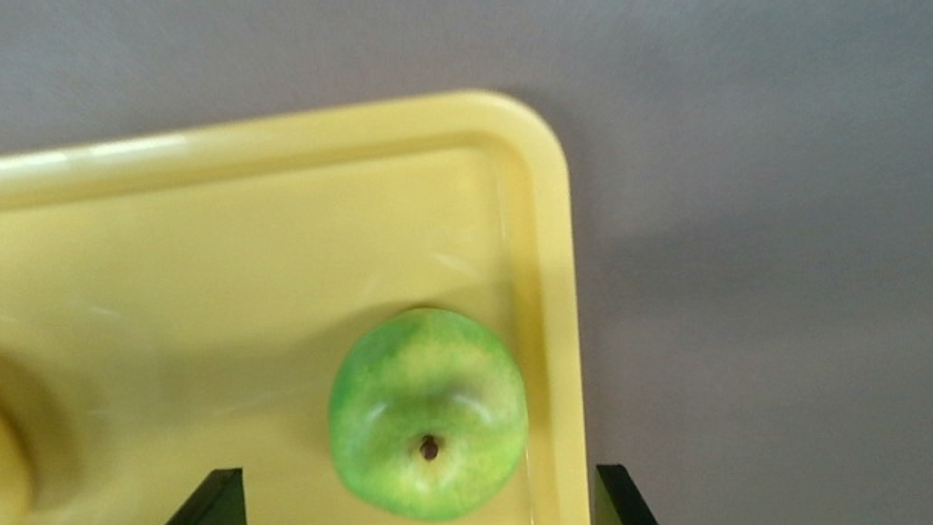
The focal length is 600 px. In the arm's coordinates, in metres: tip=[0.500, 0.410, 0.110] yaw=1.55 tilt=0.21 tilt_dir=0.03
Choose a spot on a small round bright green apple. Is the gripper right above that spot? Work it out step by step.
Small round bright green apple: pixel (427, 401)
Spot straight below the gripper: (425, 386)
Error right in the picture ~ 0.000 m
Error up in the picture ~ -0.005 m
Picture right, in the arm's axes = (cos(yaw), sin(yaw)) = (cos(1.55), sin(1.55)) = (0.021, 1.000)
Picture up, in the arm's axes = (-sin(yaw), cos(yaw)) = (-1.000, 0.021)
Move = error right * picture right + error up * picture up = 0.000 * (0.021, 1.000) + (-0.005) * (-1.000, 0.021) = (0.005, 0.000) m
Goal = tip + move = (0.500, 0.410) + (0.005, 0.000) = (0.505, 0.410) m
Distance to move = sqrt(0.005**2 + 0.000**2) = 0.005 m
Lined up (within 0.02 m)? 0.005 < 0.02, so yes
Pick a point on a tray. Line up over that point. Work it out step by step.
Tray: pixel (174, 289)
Spot straight below the gripper: (425, 386)
Error right in the picture ~ -0.108 m
Error up in the picture ~ 0.018 m
Picture right, in the arm's axes = (cos(yaw), sin(yaw)) = (cos(1.55), sin(1.55)) = (0.021, 1.000)
Picture up, in the arm's axes = (-sin(yaw), cos(yaw)) = (-1.000, 0.021)
Move = error right * picture right + error up * picture up = -0.108 * (0.021, 1.000) + 0.018 * (-1.000, 0.021) = (-0.020, -0.108) m
Goal = tip + move = (0.500, 0.410) + (-0.020, -0.108) = (0.480, 0.302) m
Distance to move = sqrt((-0.020)**2 + (-0.108)**2) = 0.110 m
Lined up already (within 0.02 m)? 0.110 >= 0.02, so no
